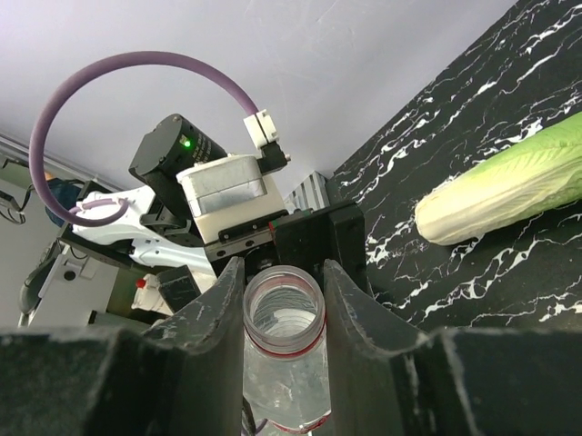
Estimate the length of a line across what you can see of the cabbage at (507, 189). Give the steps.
Actual size ≈ 7.5 cm
Endpoints: (492, 156), (521, 219)
Apparent size = √((521 − 492)² + (219 − 156)²) = 69 px
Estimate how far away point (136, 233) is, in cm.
44.0
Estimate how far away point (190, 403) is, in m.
0.06
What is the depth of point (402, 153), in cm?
61.8
